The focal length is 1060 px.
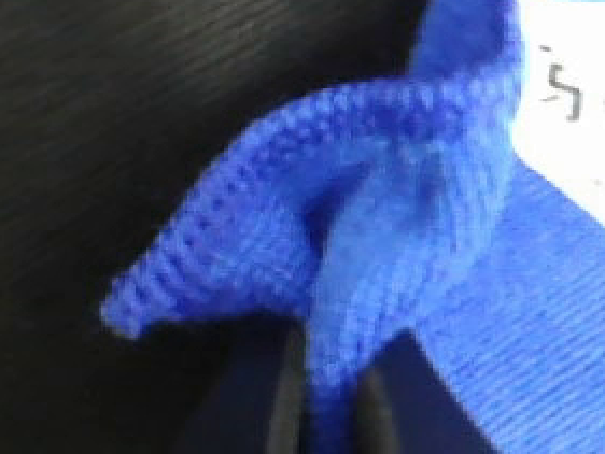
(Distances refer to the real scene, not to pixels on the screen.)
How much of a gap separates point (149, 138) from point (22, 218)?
1.6 cm

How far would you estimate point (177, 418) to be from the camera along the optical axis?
123mm

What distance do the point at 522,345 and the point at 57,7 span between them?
0.07m

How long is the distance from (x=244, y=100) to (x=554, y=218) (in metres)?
0.04

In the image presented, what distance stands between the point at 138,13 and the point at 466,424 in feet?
0.19

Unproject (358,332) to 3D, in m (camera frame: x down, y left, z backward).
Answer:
(0.010, -0.005, -0.105)

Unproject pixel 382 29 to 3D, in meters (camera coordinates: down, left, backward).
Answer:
(-0.024, -0.010, -0.126)

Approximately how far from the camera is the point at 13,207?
0.12m

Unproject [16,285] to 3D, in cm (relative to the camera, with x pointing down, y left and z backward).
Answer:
(0.6, 3.1, -11.7)

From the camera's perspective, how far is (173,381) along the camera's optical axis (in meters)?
0.12

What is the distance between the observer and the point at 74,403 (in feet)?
0.39

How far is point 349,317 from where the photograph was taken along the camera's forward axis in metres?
0.11

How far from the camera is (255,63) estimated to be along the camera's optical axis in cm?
12.2

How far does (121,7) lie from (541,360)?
65 mm

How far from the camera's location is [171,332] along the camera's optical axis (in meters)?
0.12

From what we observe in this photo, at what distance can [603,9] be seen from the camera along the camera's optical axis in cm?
12.7

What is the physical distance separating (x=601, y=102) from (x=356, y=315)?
0.140 ft

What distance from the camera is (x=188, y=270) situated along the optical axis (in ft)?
0.36
